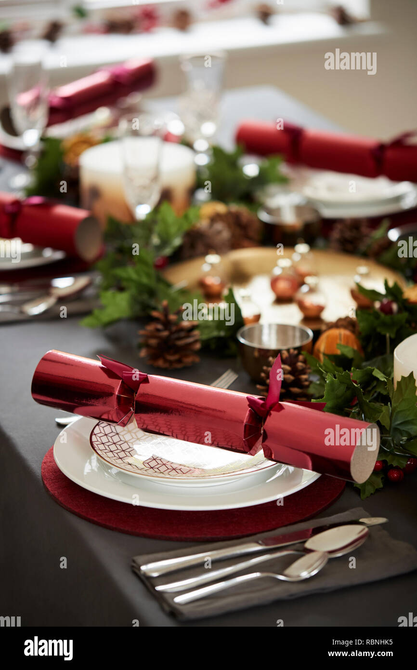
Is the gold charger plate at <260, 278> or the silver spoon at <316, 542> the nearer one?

Measured from the camera, the closer of the gold charger plate at <260, 278> and the silver spoon at <316, 542> is the silver spoon.

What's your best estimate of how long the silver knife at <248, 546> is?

Measured along its longest side, the silver knife at <248, 546> is about 221 millimeters.

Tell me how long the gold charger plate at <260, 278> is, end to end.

The physical length of the gold charger plate at <260, 278> comes to roughly 345 millimeters.

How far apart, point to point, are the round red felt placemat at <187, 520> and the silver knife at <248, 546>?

A string stretched from the round red felt placemat at <187, 520> to the silver knife at <248, 546> would measure 82 millimeters.

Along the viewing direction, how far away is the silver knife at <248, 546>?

As far as I can tell, the silver knife at <248, 546> is 1050 millimeters from the camera.

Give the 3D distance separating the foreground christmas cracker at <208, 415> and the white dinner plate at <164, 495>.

The foreground christmas cracker at <208, 415> and the white dinner plate at <164, 495> are 87 millimeters apart.

